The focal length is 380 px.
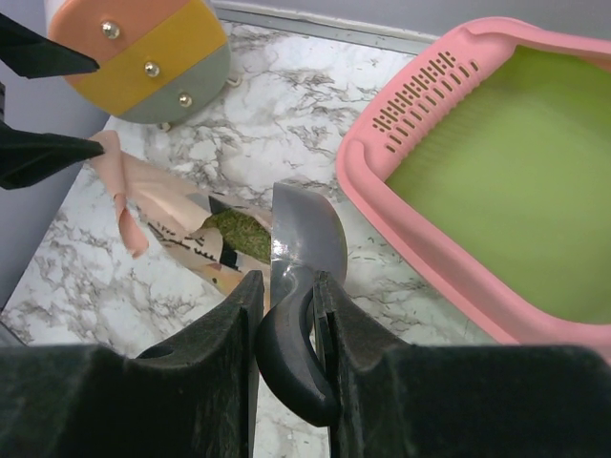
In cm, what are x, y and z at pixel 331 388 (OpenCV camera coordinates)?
(0.6, 3.8, 8.9)

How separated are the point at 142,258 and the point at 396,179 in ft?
1.415

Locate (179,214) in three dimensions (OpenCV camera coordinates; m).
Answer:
(-0.108, -0.014, 0.319)

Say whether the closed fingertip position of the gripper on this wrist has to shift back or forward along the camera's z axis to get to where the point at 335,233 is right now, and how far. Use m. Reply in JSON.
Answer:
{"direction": "forward", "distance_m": 0.051}

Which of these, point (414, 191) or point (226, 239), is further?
point (414, 191)

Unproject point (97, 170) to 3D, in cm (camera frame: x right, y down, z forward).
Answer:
(-18.9, -5.5, 33.7)

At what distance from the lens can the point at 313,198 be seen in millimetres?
206

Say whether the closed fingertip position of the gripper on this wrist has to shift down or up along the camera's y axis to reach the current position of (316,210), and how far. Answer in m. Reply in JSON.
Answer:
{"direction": "up", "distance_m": 0.029}

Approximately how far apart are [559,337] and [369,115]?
0.973 feet

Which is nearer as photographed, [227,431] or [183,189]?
[227,431]

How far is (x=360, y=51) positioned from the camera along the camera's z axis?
1.916ft

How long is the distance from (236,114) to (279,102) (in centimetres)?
8.0

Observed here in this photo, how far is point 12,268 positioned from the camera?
2.459 feet

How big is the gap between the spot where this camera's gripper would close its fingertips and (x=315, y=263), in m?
0.037

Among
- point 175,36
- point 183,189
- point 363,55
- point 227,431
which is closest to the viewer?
point 227,431

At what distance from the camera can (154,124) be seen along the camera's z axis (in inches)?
25.20

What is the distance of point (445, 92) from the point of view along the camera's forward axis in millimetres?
427

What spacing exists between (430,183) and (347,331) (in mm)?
437

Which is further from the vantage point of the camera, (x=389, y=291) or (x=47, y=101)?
(x=47, y=101)

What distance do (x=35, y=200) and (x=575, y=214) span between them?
89.9 centimetres

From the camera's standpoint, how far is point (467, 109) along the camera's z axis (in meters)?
0.495

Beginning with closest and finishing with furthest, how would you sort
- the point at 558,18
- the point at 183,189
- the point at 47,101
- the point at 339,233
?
the point at 339,233 < the point at 183,189 < the point at 558,18 < the point at 47,101

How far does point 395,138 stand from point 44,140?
0.344 metres

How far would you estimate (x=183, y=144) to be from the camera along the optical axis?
662mm

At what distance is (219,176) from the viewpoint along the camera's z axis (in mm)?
617

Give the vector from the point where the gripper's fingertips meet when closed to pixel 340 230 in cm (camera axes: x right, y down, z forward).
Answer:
(2.5, -1.8, 5.6)

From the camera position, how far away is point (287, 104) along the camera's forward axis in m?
0.606
